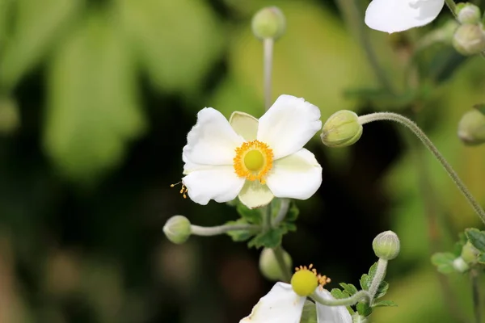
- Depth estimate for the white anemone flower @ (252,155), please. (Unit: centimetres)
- 44.9 centimetres from the camera.
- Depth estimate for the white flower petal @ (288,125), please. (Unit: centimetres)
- 44.8 centimetres from the camera.
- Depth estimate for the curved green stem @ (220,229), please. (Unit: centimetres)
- 46.7 centimetres from the camera.
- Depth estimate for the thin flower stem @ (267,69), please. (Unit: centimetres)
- 50.8 centimetres from the camera.
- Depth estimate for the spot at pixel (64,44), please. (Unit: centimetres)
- 69.5 centimetres from the camera.
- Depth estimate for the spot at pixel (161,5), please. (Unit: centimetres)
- 69.5 centimetres from the camera.
